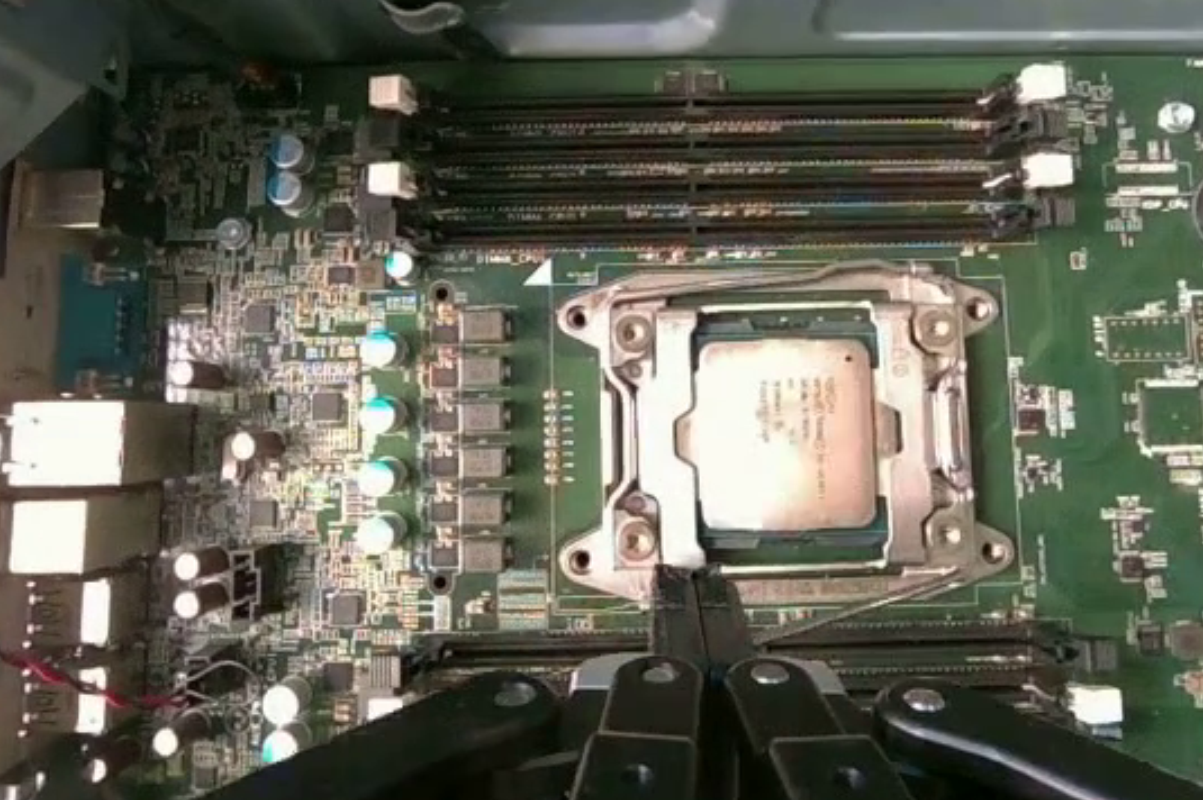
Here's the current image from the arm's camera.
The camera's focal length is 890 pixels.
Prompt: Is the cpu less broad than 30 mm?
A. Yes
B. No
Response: B. No

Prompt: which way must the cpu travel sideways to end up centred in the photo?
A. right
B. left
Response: B. left

